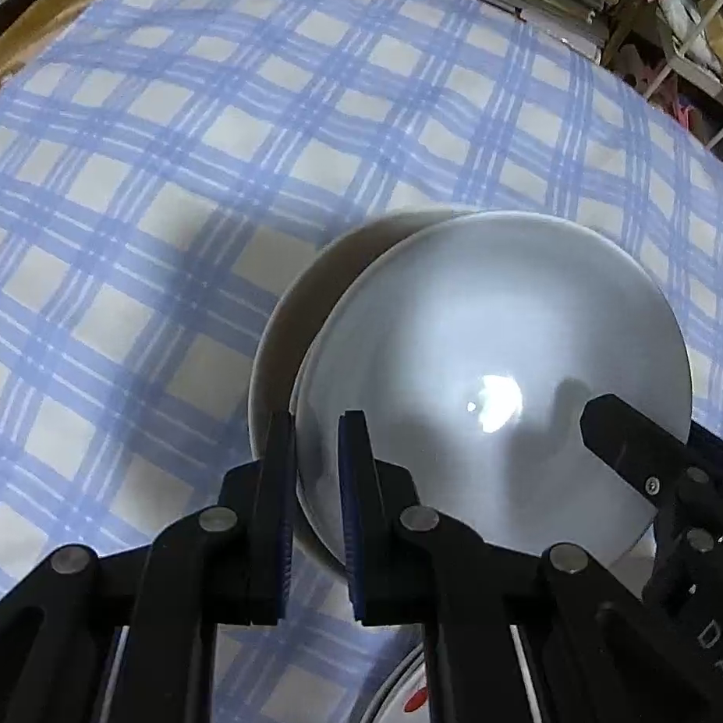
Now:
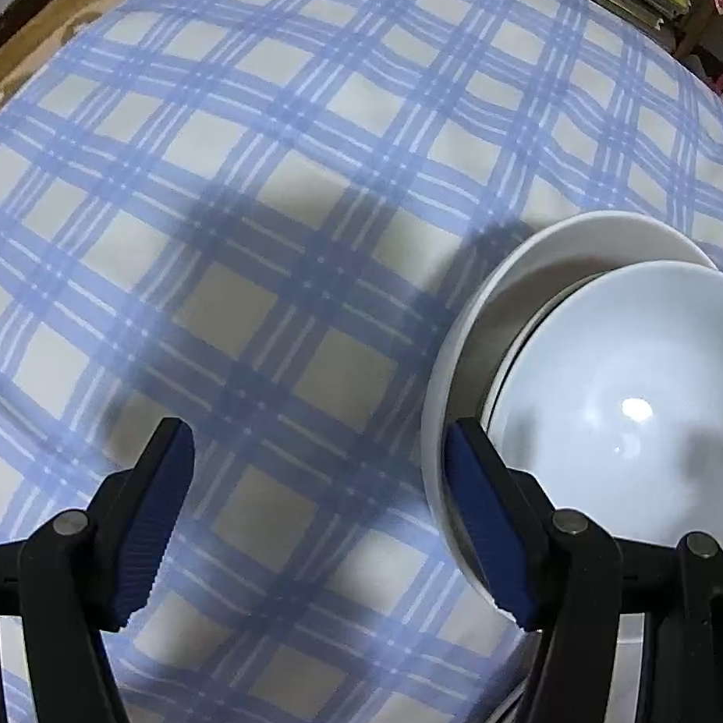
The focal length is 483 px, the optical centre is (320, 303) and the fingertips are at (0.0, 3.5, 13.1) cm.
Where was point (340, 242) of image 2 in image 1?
[205, 259]
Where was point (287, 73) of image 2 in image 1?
[169, 112]
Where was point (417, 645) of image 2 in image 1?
[302, 618]
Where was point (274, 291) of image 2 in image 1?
[151, 305]
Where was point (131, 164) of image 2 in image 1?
[41, 204]
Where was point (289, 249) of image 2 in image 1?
[163, 268]
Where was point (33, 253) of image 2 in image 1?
out of view
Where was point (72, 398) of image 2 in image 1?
out of view
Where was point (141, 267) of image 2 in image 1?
[47, 292]
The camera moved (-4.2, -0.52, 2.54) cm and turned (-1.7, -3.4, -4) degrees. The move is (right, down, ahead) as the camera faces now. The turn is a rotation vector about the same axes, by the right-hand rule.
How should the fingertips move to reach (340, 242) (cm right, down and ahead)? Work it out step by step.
Same point in image 1: (205, 259)
Lens distortion: small
Without the rotation = (205, 259) rotated by (1.7, 3.4, 4) degrees = (238, 238)
Shift in x = 238 - 340 = -102 px
Pixels from centre = 238 - 320 = -82 px
Depth = (focal length * move right - pixels from centre * move ahead) / shift = (483 * (-4.2) - (-82) * 2.54) / (-102) = (-2028.6 - (-208.28)) / (-102) = -1820.32 / (-102) = 17.8 cm
Right of the camera = (x - centre x) * depth / focal length = (340 - 320) * 17.8 / 483 = 0.7 cm
Down from the camera = (y - centre y) * depth / focal length = (242 - 303) * 17.8 / 483 = -2.2 cm
Offset = (right, down, depth) - fingertips = (0.7, -2.2, 17.8) - (0.0, 3.5, 13.1) = (0.7, -5.7, 4.7) cm
Between the fingers? no
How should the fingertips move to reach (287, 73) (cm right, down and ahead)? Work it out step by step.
Same point in image 1: (169, 112)
Lens distortion: too large to triangulate
Depth ~ 20.4 cm
Right of the camera ~ -1.5 cm
Down from the camera ~ -10.6 cm
Offset = (right, down, depth) - fingertips = (-1.5, -10.6, 20.4) - (0.0, 3.5, 13.1) = (-1.5, -14.1, 7.3) cm
Between the fingers? no
